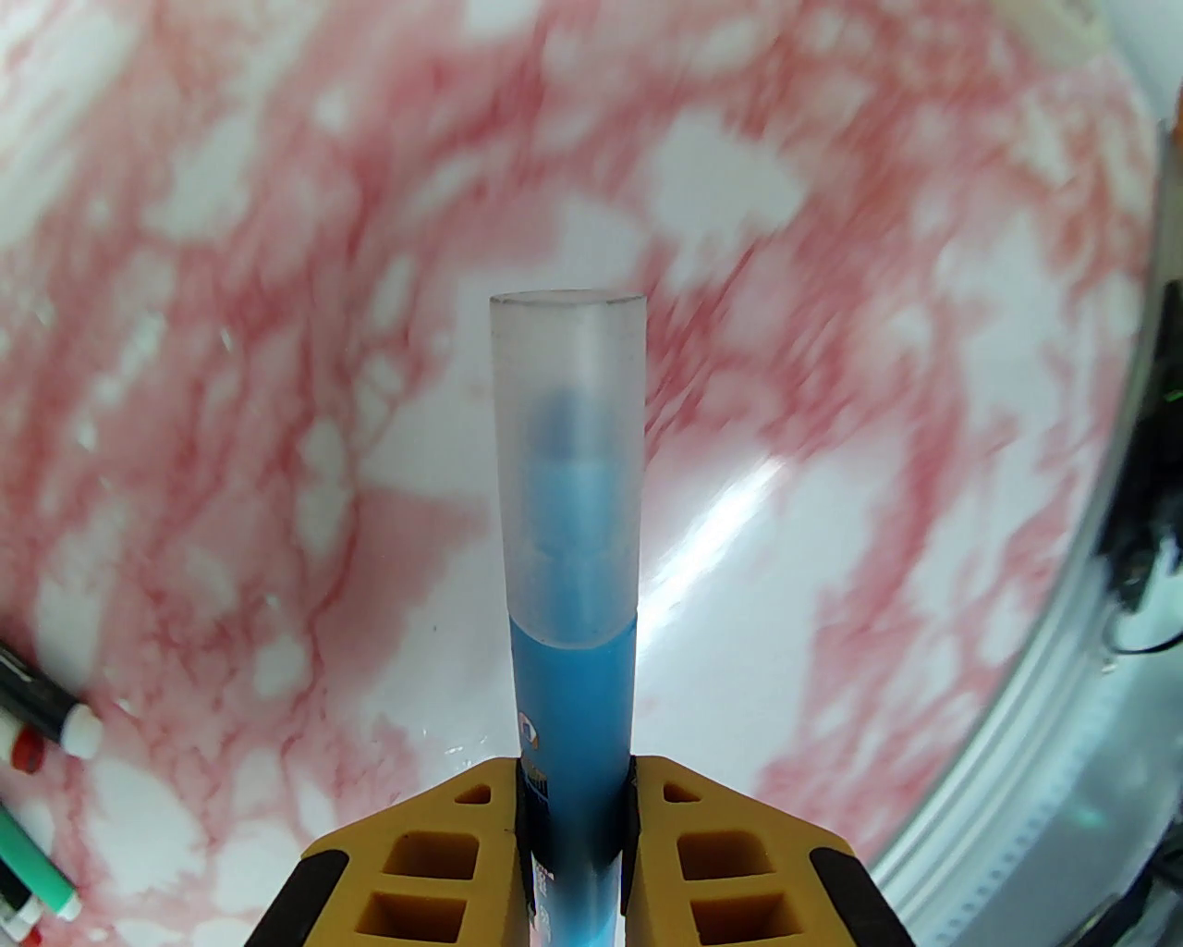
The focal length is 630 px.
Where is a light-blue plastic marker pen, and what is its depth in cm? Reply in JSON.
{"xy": [568, 353], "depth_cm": 5.4}
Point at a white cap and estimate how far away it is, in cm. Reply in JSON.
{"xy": [79, 734], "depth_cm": 10.7}
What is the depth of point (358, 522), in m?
0.133
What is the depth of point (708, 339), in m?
0.148
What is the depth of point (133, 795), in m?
0.121
